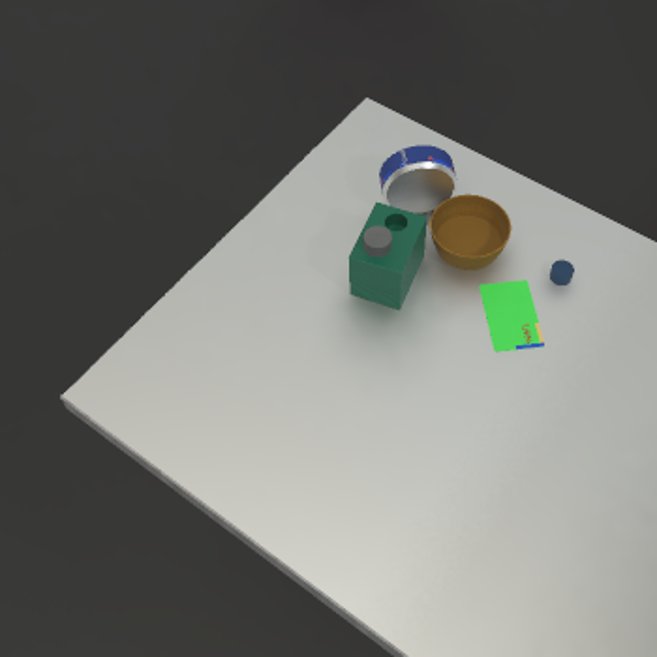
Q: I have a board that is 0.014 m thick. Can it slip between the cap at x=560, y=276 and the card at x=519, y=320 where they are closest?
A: yes
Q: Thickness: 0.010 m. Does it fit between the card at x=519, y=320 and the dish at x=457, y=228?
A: yes
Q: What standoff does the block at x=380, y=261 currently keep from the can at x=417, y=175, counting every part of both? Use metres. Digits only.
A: 0.035
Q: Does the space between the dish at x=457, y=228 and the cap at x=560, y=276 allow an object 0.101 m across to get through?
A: no
